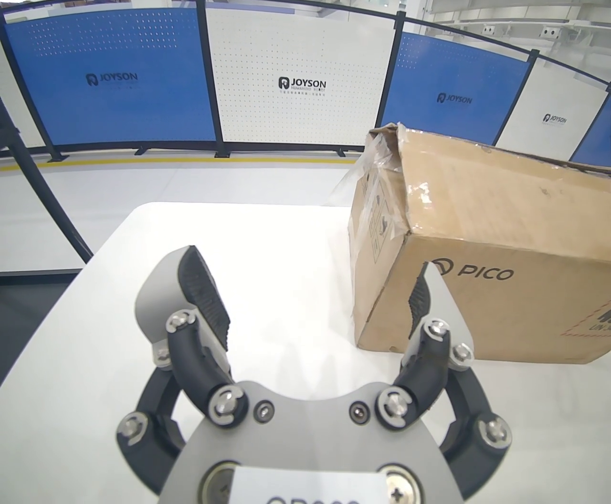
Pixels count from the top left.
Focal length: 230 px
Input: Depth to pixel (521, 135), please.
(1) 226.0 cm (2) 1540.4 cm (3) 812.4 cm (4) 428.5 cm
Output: 1
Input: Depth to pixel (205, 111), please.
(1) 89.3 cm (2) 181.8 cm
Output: 2
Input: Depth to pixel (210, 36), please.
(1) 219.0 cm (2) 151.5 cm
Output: 2
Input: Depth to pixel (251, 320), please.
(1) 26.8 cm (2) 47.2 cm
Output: 1
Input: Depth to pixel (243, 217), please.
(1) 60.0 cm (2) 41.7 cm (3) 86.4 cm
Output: 2
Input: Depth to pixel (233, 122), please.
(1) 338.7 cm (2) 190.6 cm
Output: 2
